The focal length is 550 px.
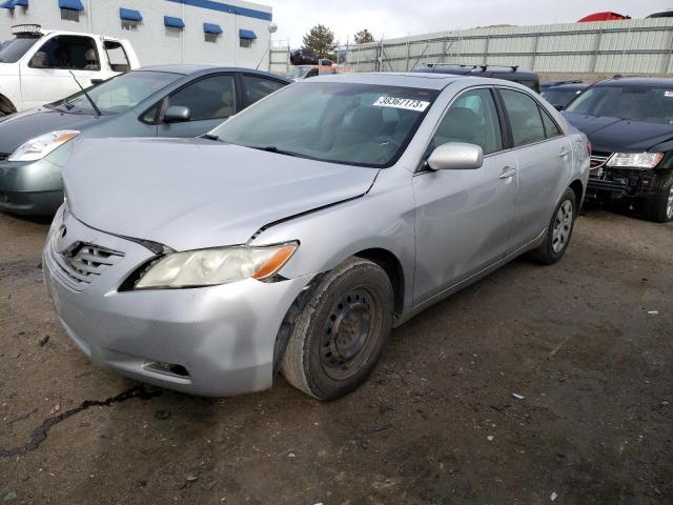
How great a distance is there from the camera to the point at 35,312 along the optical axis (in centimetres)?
354

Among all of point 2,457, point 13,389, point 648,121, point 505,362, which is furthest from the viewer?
point 648,121

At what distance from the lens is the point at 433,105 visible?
326 cm

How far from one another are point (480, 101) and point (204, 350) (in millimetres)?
2569

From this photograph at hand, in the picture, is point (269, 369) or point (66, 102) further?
point (66, 102)

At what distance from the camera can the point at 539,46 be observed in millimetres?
27922

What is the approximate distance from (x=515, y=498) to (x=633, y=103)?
23.1ft

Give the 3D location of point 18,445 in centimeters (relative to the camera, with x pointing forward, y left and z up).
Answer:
(235, 136, -82)

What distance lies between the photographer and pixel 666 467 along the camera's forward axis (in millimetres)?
2408

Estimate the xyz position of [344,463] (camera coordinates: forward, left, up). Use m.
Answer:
(2.34, -0.03, -0.90)

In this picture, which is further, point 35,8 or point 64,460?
point 35,8

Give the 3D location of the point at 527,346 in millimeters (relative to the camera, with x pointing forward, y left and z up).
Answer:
(3490, -1210, -597)

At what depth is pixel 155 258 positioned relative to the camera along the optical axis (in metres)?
2.19

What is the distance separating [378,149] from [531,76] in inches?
384

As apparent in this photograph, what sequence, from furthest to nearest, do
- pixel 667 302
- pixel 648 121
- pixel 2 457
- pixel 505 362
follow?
pixel 648 121 → pixel 667 302 → pixel 505 362 → pixel 2 457

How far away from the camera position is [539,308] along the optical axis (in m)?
4.10

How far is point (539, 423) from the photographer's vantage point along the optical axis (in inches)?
106

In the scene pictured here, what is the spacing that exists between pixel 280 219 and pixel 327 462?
1.05 metres

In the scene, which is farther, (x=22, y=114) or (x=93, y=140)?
(x=22, y=114)

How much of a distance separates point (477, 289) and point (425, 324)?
2.87 ft

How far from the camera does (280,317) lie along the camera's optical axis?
229 cm

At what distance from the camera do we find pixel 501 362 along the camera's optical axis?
3271 millimetres

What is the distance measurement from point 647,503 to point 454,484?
76cm
